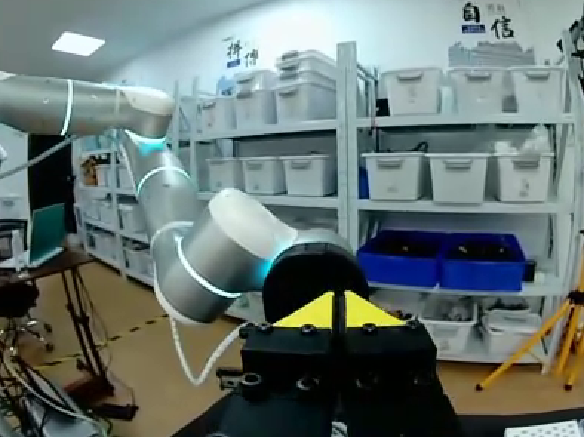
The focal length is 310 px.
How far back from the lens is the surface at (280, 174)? 192.4 cm
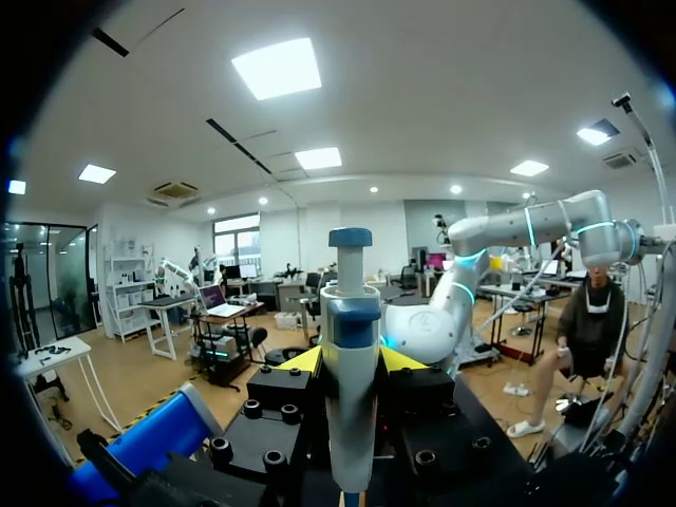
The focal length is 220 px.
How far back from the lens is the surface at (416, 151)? 287.7 cm
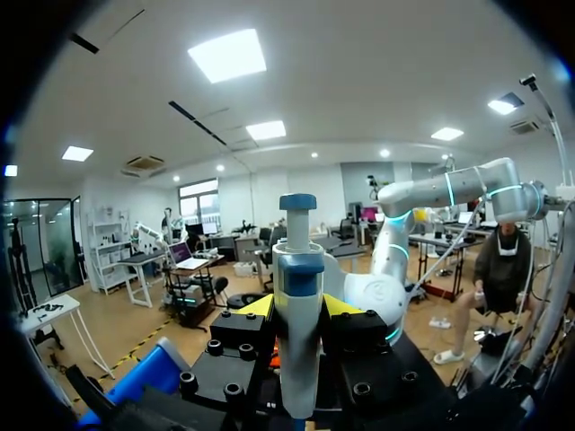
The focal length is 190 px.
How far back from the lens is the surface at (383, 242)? 46.9 cm
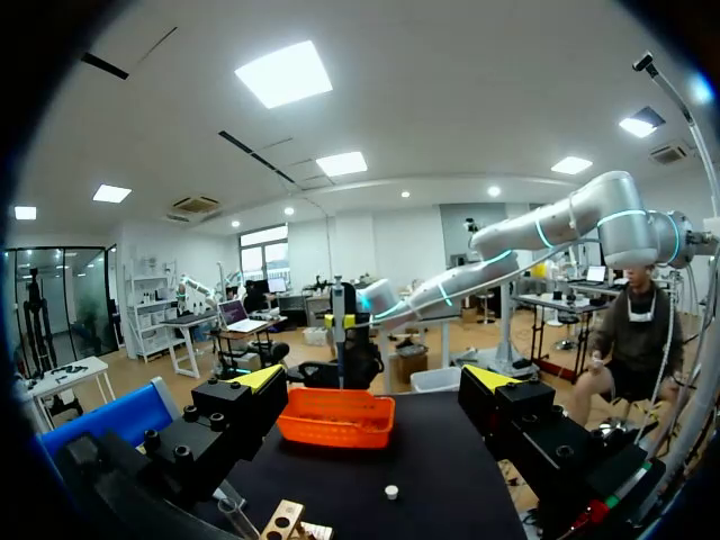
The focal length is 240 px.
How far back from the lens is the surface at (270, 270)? 550.7 cm
